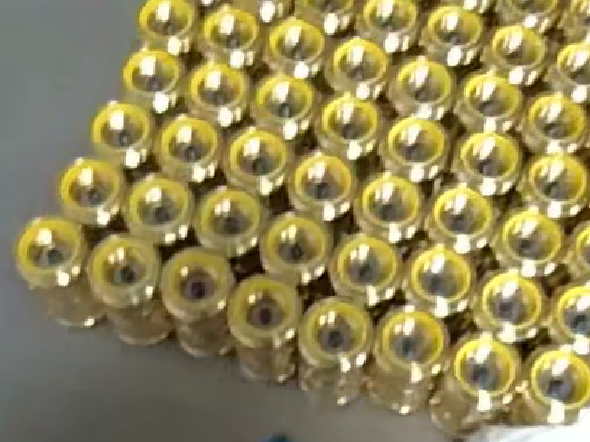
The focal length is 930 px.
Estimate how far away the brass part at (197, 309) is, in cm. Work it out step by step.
Edges: (197, 247), (197, 356)
Real size ≈ 5.0 cm
Size in pixels = 356 - 247 = 109 px
Depth = focal length × real size / size in pixels = 930 × 5.0 / 109 = 42.7 cm
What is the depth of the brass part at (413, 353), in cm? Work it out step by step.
Edges: (425, 311), (384, 406)
Real size ≈ 4.7 cm
Size in pixels = √((425 - 384)² + (406 - 311)²) = 103 px
Depth = focal length × real size / size in pixels = 930 × 4.7 / 103 = 42.4 cm
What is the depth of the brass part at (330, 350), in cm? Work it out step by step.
Edges: (335, 296), (335, 405)
Real size ≈ 5.0 cm
Size in pixels = 405 - 296 = 109 px
Depth = focal length × real size / size in pixels = 930 × 5.0 / 109 = 42.7 cm
